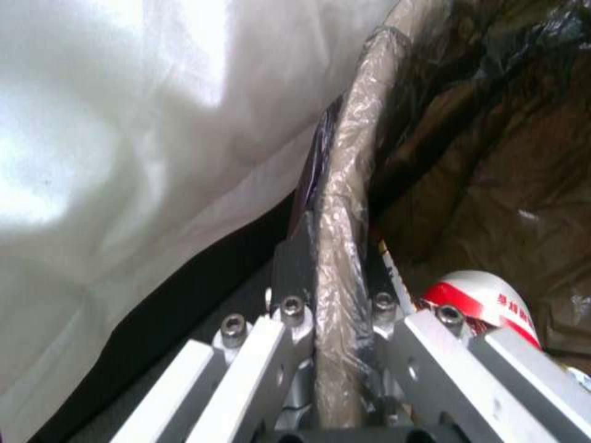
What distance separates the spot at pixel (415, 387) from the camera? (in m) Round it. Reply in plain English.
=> It's about 0.08 m away.
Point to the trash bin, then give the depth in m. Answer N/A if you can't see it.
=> (344, 184), 0.11 m
